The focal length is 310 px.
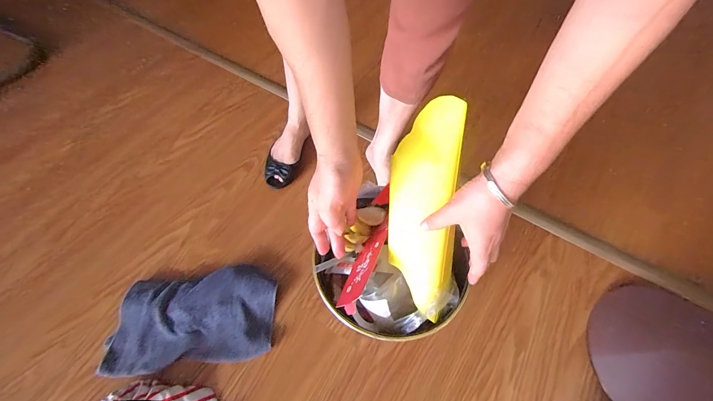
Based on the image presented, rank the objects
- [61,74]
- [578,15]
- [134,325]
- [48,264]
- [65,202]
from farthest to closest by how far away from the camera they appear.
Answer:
[61,74]
[65,202]
[48,264]
[134,325]
[578,15]

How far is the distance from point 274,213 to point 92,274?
1.248ft

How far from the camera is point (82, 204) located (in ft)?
2.335

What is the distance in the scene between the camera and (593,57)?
0.234 meters

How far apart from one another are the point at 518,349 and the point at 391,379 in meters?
0.245

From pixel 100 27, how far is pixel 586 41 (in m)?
1.329

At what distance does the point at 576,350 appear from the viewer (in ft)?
1.848

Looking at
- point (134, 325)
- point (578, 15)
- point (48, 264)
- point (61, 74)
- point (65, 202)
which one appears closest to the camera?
point (578, 15)

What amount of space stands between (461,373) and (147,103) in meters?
1.078

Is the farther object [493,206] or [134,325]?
[134,325]

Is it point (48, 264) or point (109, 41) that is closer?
point (48, 264)

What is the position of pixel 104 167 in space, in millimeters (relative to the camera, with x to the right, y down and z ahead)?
(-636, -83, 772)

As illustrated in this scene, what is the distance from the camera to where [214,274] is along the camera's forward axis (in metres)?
0.615

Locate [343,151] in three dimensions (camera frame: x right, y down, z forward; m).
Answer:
(-0.014, -0.052, 0.327)

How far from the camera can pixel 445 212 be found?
32.2cm

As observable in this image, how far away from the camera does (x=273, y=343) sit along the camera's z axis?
0.570 metres

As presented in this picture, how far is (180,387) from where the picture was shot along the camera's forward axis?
520 mm

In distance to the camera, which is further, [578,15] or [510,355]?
[510,355]

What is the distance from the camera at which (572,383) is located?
0.539 meters

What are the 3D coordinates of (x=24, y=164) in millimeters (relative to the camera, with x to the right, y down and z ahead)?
(-868, -95, 800)

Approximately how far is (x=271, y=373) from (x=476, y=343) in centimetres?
38.2

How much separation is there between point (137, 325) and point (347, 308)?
43.5 centimetres

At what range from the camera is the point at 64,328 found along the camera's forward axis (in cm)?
57.7
